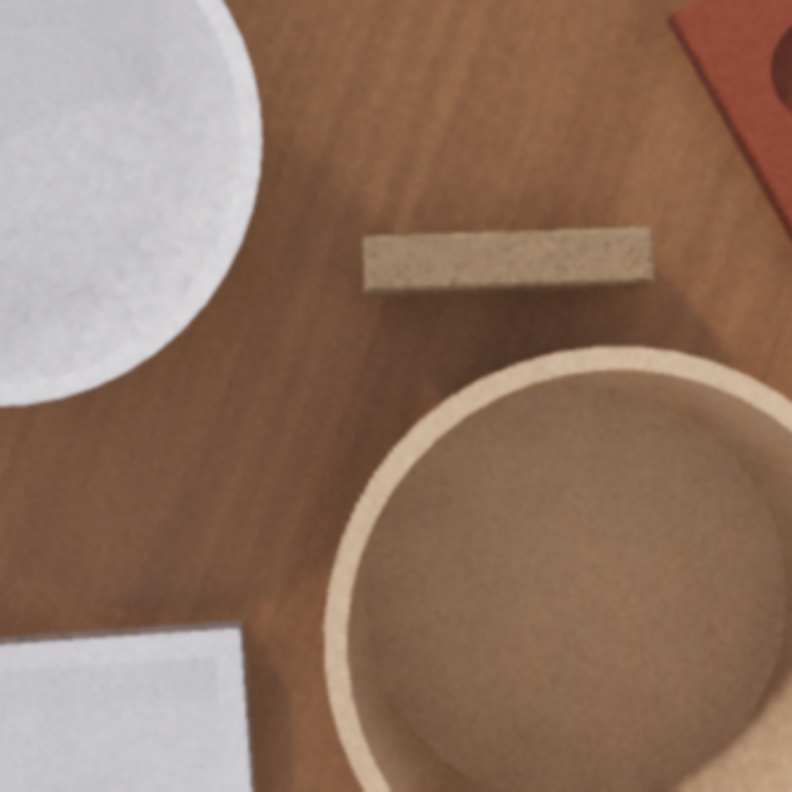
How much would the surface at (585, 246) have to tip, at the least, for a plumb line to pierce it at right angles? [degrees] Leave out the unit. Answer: 1
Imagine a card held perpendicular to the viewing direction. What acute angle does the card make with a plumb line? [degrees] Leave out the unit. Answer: 89
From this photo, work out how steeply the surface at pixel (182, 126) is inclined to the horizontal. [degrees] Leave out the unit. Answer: 58
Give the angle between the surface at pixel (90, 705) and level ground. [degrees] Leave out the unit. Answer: 0
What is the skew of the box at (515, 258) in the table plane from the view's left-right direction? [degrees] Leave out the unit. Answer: 2
